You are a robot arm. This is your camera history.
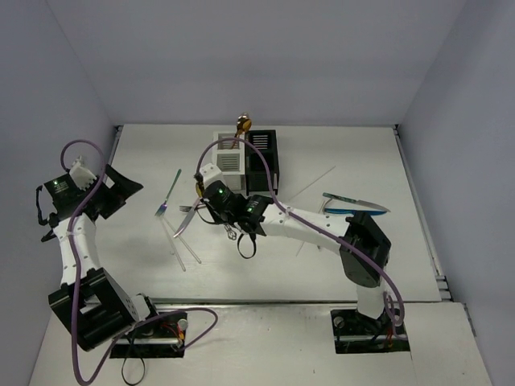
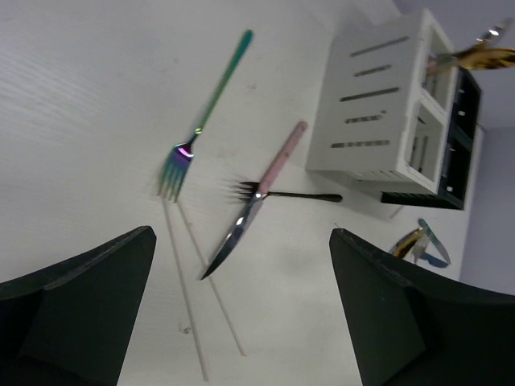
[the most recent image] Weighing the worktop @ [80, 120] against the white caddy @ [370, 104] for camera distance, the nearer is the worktop.
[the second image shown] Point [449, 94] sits thirty-nine centimetres from the camera.
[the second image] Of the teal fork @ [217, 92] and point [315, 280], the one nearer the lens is the teal fork @ [217, 92].
